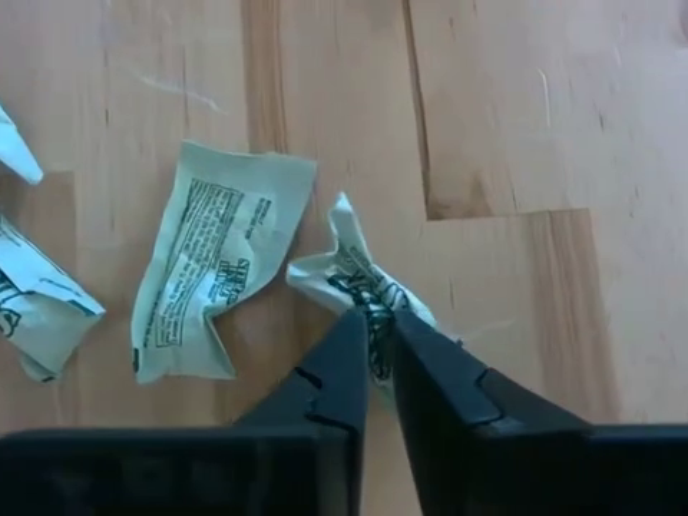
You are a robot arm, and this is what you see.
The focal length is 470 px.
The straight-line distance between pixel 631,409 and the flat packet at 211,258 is eleven centimetres.
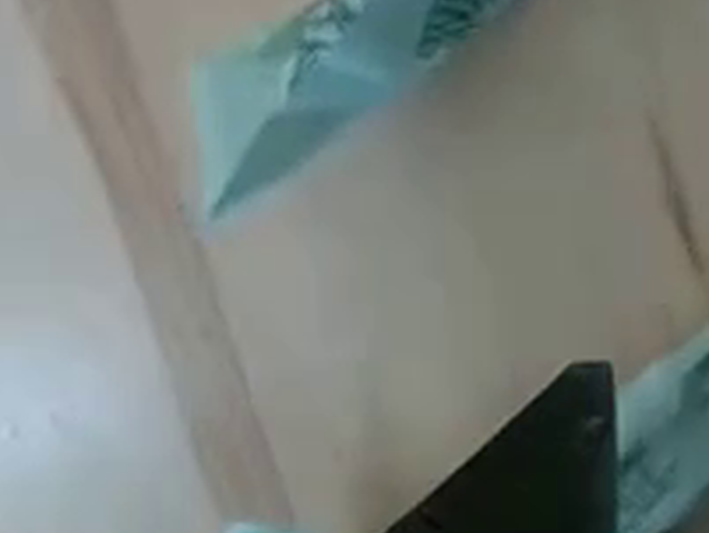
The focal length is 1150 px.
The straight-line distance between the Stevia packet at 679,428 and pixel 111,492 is eight centimetres.
